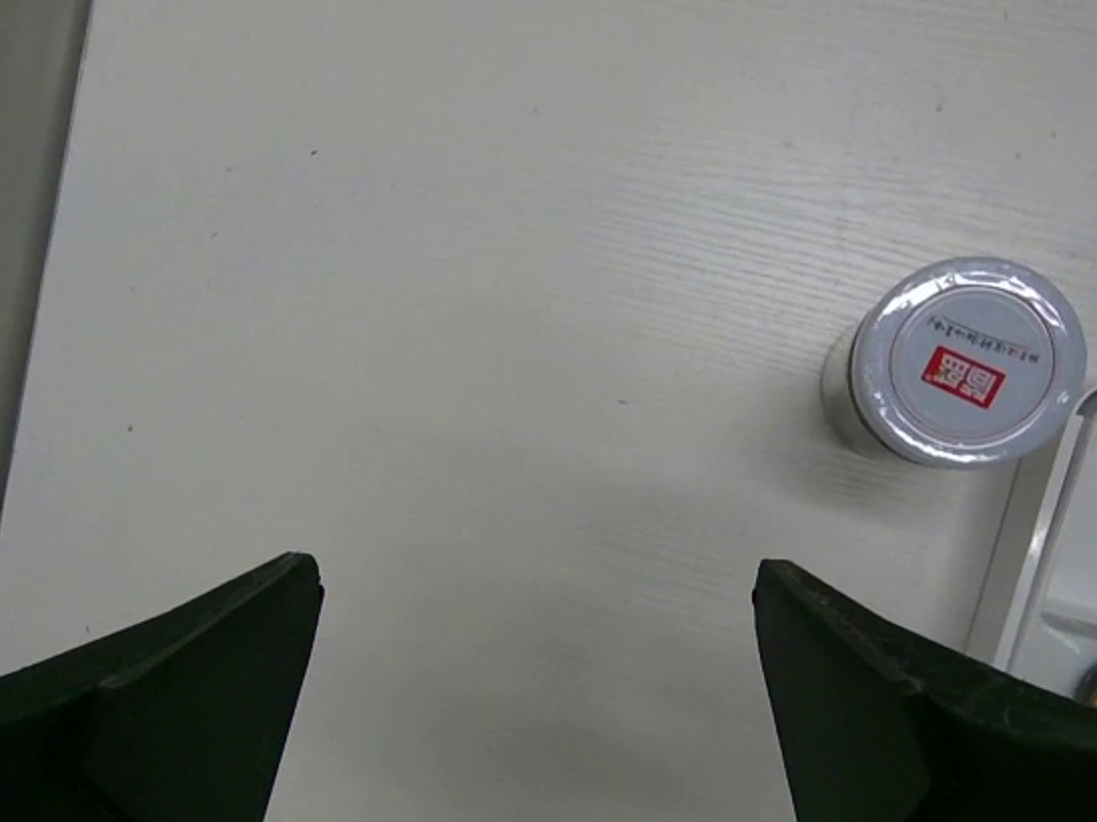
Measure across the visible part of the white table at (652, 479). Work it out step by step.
Real size ≈ 47.7 cm
Edge pixels: (11, 479), (1009, 479)
Size in pixels = 1009 - 11 = 998 px
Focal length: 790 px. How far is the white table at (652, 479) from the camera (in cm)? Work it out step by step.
Distance = focal length × real size / size in pixels = 790 × 47.7 / 998 = 37.8 cm
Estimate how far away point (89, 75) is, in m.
0.39
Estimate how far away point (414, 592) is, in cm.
36.4
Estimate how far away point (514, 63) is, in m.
0.34
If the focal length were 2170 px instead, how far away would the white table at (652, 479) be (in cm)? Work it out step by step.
Distance = focal length × real size / size in pixels = 2170 × 47.7 / 998 = 103.7 cm
